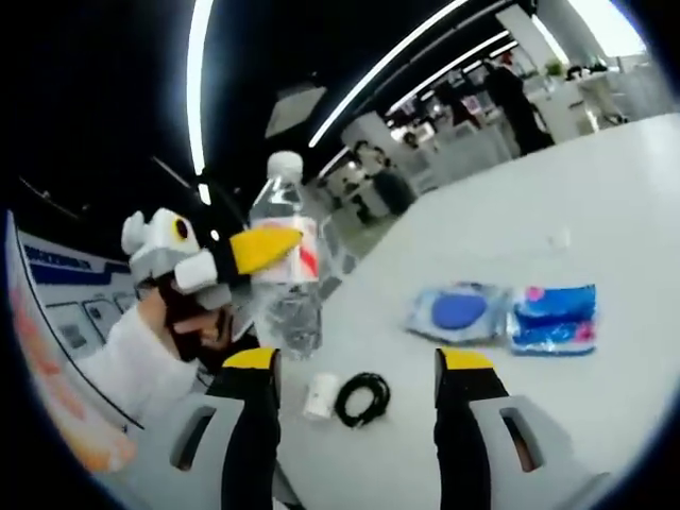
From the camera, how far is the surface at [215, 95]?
About 1820 mm

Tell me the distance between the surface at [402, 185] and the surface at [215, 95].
About 3115 mm

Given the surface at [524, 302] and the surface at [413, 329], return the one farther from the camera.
The surface at [413, 329]

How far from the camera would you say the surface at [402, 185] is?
About 3581 mm

